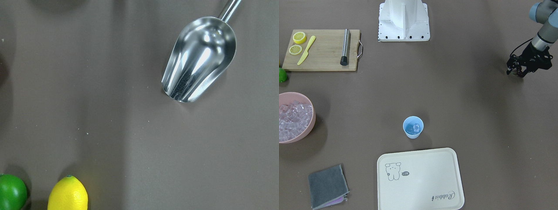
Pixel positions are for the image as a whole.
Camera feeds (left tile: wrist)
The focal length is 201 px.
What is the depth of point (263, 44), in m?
0.370
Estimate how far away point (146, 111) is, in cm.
38.1
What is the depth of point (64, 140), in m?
0.388
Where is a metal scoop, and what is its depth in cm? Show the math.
Location: (198, 59)
Endpoints: (179, 35), (231, 61)
Apparent size = sqrt((231 - 179)^2 + (61 - 35)^2) = 58 px
Real size: about 9.8 cm
Distance from the camera = focal length * real size / apparent size = 201 * 9.8 / 58 = 34.0 cm
